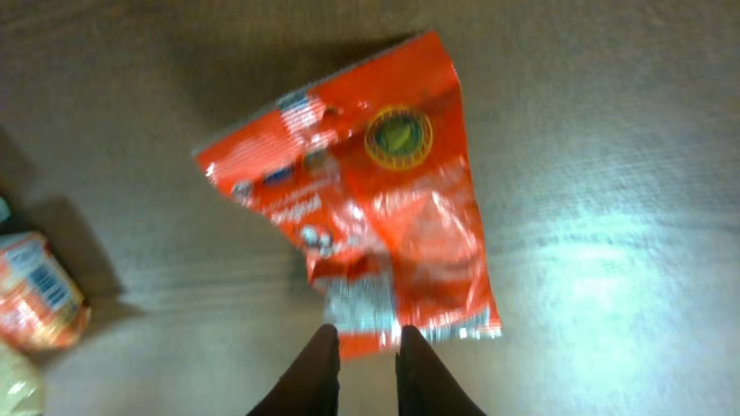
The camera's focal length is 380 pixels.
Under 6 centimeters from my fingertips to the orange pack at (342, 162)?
No.

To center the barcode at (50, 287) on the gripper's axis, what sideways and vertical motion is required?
Left: 19.2 centimeters, down: 6.7 centimeters.

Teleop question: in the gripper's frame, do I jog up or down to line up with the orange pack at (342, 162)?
Up.

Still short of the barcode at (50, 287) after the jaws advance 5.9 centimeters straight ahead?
Yes.

